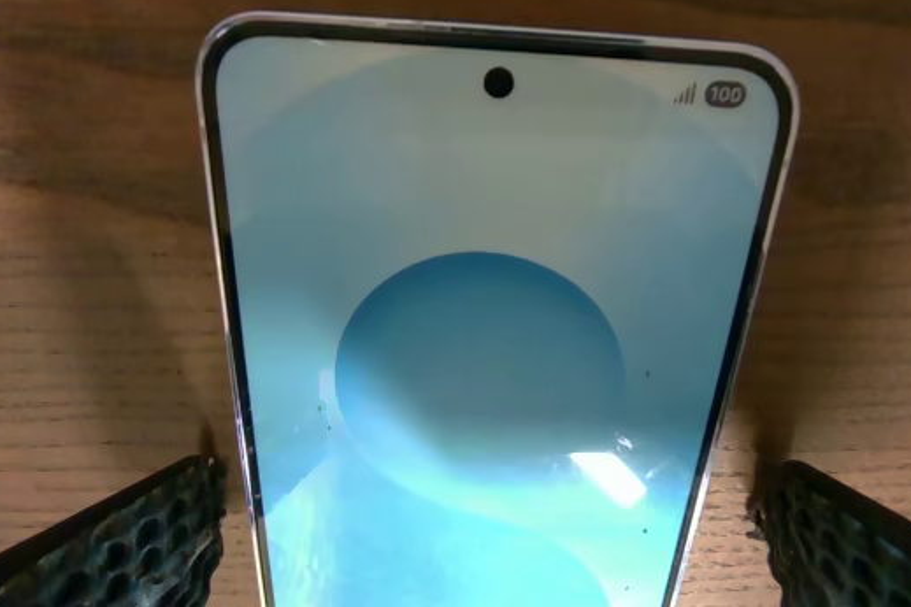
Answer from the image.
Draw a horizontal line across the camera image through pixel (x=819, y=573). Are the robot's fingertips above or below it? Above.
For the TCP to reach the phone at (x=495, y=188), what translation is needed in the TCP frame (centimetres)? Right 0.2cm, up 5.2cm and forward 0.2cm.
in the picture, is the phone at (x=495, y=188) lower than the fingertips No.
